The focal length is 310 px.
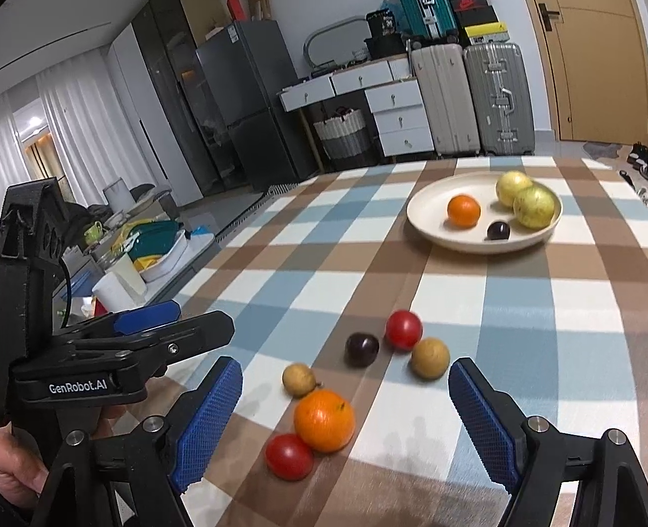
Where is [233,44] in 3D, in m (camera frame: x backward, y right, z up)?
(-1.746, -0.688, 1.597)

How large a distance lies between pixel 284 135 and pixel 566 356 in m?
2.249

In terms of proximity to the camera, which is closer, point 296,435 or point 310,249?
point 296,435

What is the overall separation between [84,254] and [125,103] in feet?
8.249

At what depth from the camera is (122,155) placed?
107.54 inches

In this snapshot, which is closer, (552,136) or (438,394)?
(438,394)

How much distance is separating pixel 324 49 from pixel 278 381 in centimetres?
245.5

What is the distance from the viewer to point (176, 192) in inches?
123.43

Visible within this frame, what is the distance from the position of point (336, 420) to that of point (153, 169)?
3674 mm

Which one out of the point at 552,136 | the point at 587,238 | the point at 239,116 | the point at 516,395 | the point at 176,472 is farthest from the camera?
the point at 239,116

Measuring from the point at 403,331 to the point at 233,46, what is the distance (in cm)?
237.2

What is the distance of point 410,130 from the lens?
1736 millimetres

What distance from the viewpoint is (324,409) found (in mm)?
167

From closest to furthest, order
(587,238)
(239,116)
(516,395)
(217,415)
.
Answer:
1. (217,415)
2. (516,395)
3. (587,238)
4. (239,116)

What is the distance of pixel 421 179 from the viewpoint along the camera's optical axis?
503 millimetres

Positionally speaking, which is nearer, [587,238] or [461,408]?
[461,408]

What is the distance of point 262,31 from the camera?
5.985 ft

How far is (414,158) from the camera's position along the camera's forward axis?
1861 millimetres

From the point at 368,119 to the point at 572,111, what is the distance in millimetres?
1523

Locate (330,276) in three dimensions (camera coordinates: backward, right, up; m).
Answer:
(-0.349, 0.008, -0.015)

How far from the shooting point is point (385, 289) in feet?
0.974

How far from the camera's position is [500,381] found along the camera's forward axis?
17.2 centimetres

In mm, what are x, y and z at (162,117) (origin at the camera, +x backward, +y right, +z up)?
(-2549, -1653, 1491)
